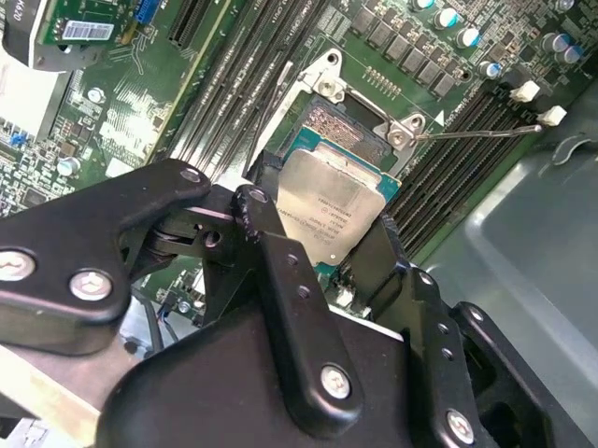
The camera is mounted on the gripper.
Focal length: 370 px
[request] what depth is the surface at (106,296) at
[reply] Depth: 6.1 cm.
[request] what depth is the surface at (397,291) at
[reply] Depth: 12.2 cm.
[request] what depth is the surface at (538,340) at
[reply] Depth: 15.0 cm.
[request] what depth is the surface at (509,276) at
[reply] Depth: 18.0 cm.
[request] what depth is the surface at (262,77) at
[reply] Depth: 19.0 cm.
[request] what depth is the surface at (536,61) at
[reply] Depth: 18.9 cm.
